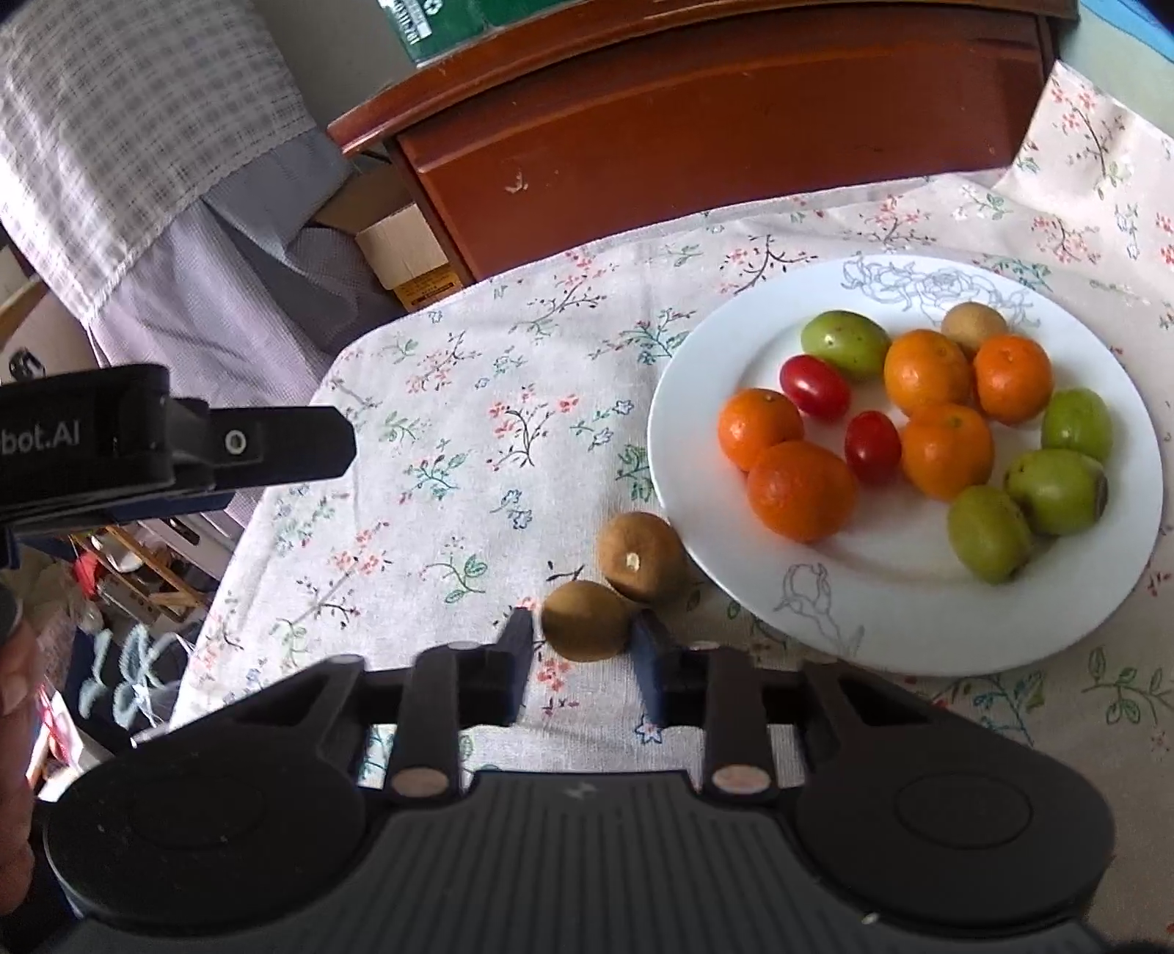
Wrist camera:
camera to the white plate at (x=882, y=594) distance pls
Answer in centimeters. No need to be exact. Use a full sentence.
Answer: The estimated depth of the white plate at (x=882, y=594) from the camera is 13 cm.
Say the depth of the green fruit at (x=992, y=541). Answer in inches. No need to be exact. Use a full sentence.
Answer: The green fruit at (x=992, y=541) is at a depth of 5 in.
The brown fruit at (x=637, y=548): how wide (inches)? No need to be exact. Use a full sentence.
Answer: The real-world width of the brown fruit at (x=637, y=548) is close to 1 in.
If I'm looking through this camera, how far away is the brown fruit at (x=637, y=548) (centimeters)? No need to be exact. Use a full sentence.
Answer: Relative to the camera, the brown fruit at (x=637, y=548) sits at a depth of 16 cm.
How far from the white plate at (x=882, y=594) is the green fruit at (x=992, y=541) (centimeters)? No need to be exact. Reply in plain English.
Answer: Straight-line distance, the green fruit at (x=992, y=541) to the white plate at (x=882, y=594): 4 cm.
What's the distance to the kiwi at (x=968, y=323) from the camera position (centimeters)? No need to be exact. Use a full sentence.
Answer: The kiwi at (x=968, y=323) appears at a camera distance of 16 cm.
